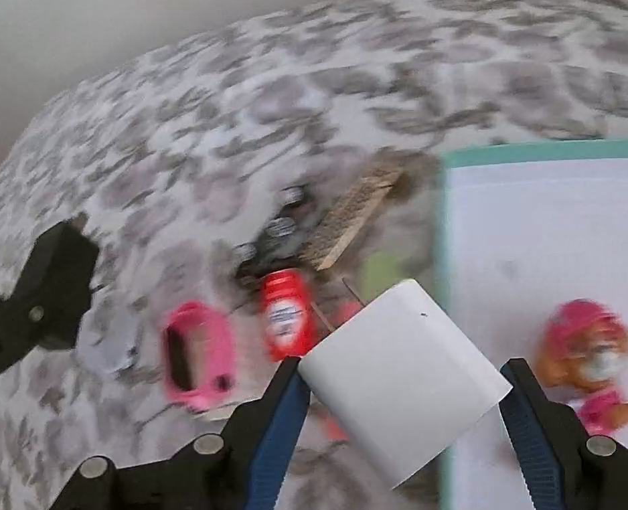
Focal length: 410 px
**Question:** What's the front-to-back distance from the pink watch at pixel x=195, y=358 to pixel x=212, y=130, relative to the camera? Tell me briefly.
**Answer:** Around 14.2 centimetres deeper.

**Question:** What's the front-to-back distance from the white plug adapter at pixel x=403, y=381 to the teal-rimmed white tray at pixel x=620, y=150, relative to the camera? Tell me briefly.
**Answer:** Around 8.7 centimetres deeper.

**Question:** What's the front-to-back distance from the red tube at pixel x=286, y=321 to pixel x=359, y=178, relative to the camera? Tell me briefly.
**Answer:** Around 5.4 centimetres deeper.

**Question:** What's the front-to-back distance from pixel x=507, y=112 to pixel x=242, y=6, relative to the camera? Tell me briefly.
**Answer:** Around 24.7 centimetres deeper.

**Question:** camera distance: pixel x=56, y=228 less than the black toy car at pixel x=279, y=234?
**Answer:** Yes

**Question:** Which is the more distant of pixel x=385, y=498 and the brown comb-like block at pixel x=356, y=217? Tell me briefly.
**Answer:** Looks like the brown comb-like block at pixel x=356, y=217.

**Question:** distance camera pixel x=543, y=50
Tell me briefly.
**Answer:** Roughly 27.5 centimetres from the viewpoint.

